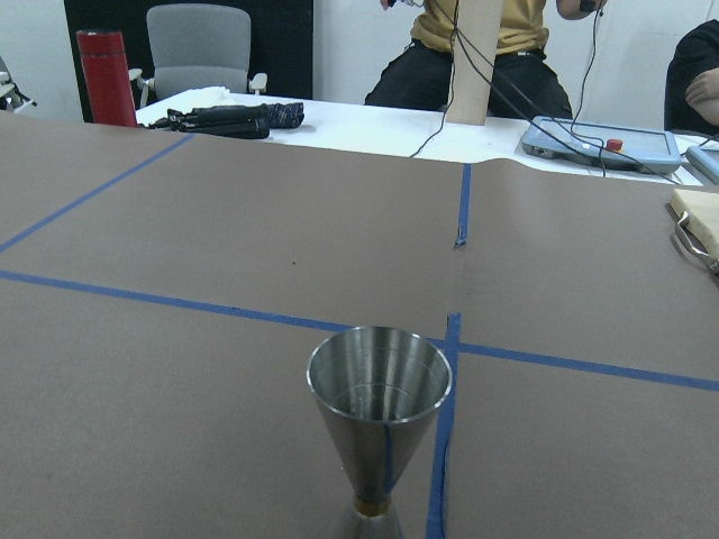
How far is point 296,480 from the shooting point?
0.890 ft

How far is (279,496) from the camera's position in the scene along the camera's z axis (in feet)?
0.861

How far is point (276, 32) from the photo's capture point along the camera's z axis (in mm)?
2325

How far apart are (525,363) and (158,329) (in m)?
0.259

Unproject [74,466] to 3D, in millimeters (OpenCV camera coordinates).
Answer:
(-150, 102, 274)

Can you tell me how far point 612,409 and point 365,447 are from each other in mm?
224

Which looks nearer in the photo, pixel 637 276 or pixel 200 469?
pixel 200 469

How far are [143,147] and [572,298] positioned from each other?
58.7 centimetres

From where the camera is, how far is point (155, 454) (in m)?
0.282

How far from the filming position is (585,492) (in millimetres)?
271

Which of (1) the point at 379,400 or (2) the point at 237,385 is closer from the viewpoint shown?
(1) the point at 379,400

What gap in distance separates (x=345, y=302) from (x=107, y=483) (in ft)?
0.678

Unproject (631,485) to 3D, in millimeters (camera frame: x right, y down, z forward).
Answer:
(144, 113, 275)

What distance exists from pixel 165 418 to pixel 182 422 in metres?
0.011

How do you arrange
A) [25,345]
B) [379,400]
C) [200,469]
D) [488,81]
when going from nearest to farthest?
[379,400] → [200,469] → [25,345] → [488,81]

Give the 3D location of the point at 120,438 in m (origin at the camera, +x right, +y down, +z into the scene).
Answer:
(-0.133, 0.093, 0.291)

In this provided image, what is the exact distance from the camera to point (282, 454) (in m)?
0.285

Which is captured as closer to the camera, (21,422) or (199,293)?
(21,422)

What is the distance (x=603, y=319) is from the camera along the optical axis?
40.7 cm

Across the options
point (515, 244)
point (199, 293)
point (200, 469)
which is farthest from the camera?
point (515, 244)

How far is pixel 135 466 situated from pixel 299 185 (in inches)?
16.00

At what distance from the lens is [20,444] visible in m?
0.285

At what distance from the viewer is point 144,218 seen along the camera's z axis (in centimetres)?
53.2
